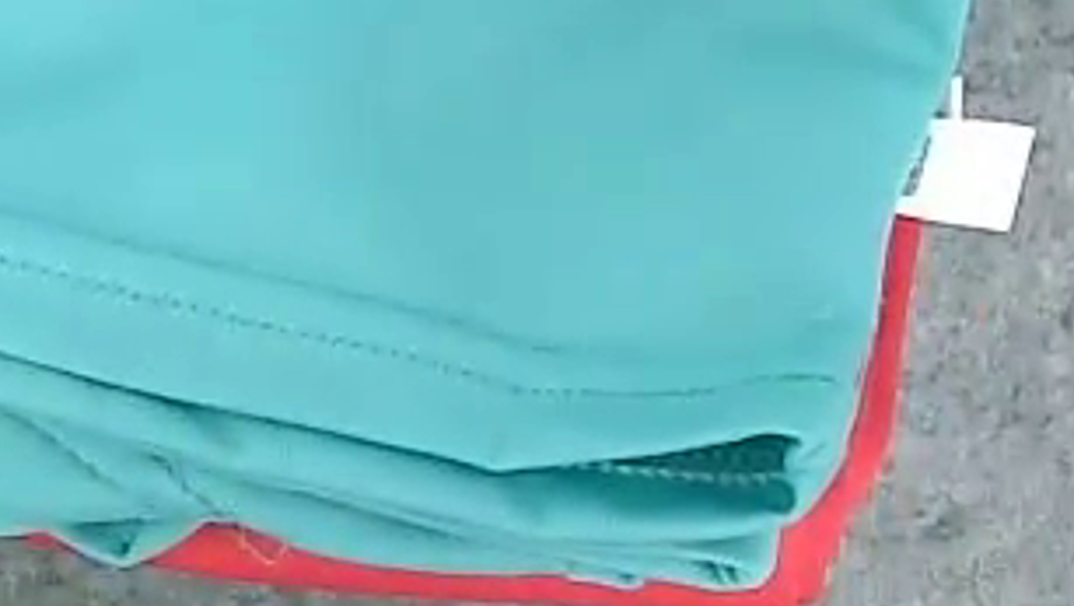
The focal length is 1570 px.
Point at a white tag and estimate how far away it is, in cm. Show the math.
Position in the image: (967, 166)
Edges: (953, 226), (979, 121)
Apparent span = √((979 − 953)² + (226 − 121)²) = 108 px
Actual span ≈ 1.3 cm
Distance = focal length × actual span ÷ apparent span = 1570 × 1.3 ÷ 108 = 18.9 cm
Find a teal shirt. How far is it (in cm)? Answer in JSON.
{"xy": [400, 40], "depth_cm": 19.1}
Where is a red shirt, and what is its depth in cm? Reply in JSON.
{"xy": [400, 576], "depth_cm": 22.9}
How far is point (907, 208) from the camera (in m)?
0.198
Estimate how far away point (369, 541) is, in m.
0.207
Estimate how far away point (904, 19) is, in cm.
19.6
